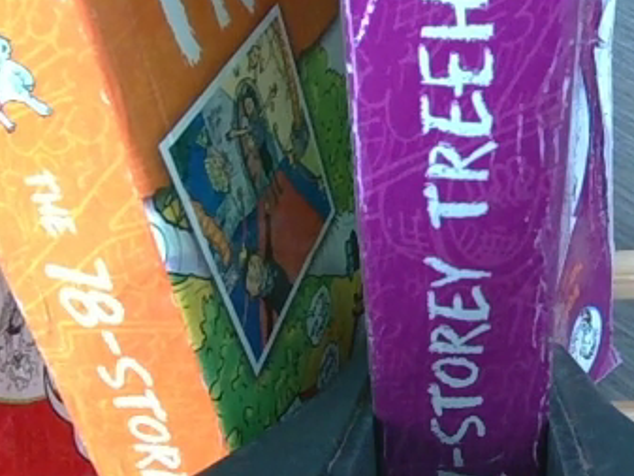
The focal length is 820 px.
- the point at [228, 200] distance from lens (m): 0.104
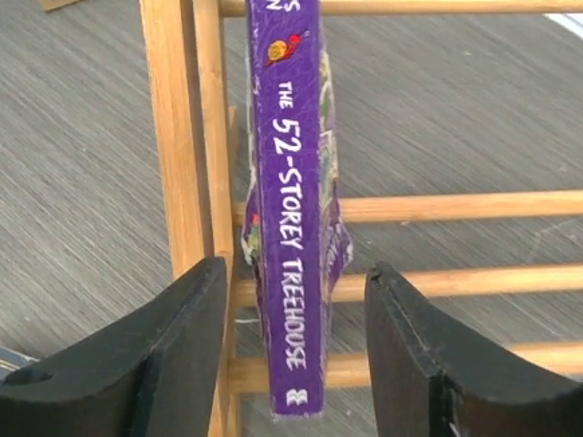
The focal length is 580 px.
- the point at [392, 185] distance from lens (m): 0.389
